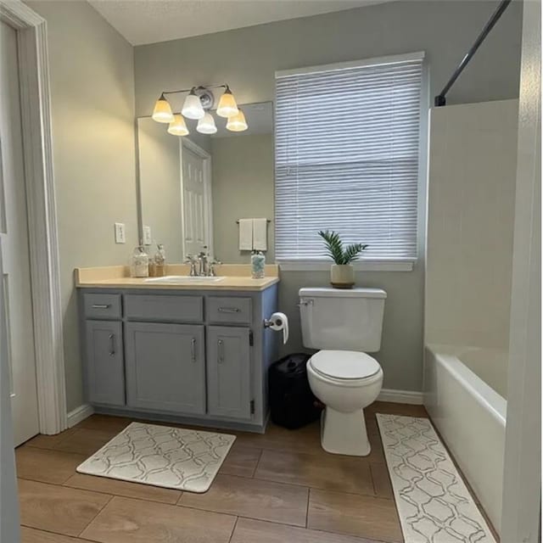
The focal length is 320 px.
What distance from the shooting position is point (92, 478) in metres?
1.41

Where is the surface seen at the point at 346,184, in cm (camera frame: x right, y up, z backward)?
(49, 57, -210)

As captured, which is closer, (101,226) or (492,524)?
(492,524)

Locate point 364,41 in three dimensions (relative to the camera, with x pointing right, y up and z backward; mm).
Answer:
(582, 1444, -2008)

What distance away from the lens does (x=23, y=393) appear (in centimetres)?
167

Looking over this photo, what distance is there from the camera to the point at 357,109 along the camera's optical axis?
2057 mm

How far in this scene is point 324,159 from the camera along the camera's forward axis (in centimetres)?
212

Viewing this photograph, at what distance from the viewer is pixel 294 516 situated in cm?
120

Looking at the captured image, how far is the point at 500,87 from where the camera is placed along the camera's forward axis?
1874mm

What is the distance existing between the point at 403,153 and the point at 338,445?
1.74 m

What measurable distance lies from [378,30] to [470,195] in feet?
3.83

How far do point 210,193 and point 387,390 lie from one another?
5.91 feet

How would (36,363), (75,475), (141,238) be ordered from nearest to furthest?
(75,475), (36,363), (141,238)

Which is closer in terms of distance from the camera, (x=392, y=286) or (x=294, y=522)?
(x=294, y=522)

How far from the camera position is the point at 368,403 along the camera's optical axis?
154 cm

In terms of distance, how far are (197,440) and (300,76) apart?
2280 mm

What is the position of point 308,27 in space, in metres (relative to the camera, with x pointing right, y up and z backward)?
(0.24, 1.58, -2.07)

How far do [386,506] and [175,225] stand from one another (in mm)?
2051

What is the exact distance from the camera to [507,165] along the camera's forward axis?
1.81 meters

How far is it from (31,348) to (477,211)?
2.60 metres

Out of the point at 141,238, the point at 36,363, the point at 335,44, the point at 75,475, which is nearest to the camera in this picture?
the point at 75,475

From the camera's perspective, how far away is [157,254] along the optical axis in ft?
7.78
